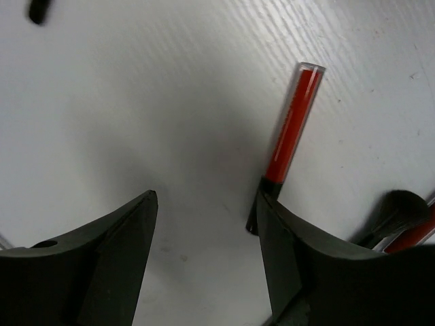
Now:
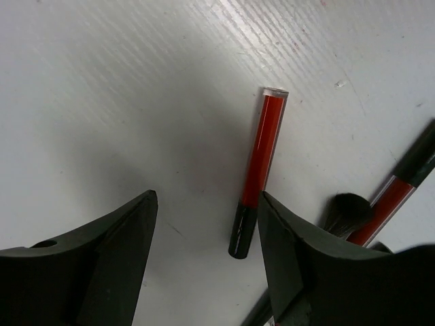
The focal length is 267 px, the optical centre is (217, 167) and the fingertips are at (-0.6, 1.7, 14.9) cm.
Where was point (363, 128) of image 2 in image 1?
[431, 124]
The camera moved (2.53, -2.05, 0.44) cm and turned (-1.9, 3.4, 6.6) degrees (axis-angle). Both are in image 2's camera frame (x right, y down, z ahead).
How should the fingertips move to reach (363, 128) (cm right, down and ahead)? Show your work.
In image 1: (431, 124)
Lens distortion: small
Corrected for the turn = (431, 124) rotated by (1.9, -3.4, -6.6) degrees = (401, 94)
Disparity in x = 401 − 363 = 38 px
Pixels from centre = 401 − 217 = 184 px
Depth = (focal length × move right − pixels from centre × move ahead) / disparity = (267 × 2.53 − 184 × 0.44) / 38 = (675.51 − 80.96) / 38 = 594.55 / 38 = 15.6 cm
Right of the camera = (x − centre x) × depth / focal length = (363 − 217) × 15.6 / 267 = 8.5 cm
Down from the camera = (y − centre y) × depth / focal length = (128 − 167) × 15.6 / 267 = -2.3 cm
From the fingertips = (right, down, depth) − fingertips = (8.5, -2.3, 15.6) − (-0.6, 1.7, 14.9) = (9.1, -4.0, 0.7) cm
Between the fingers? no
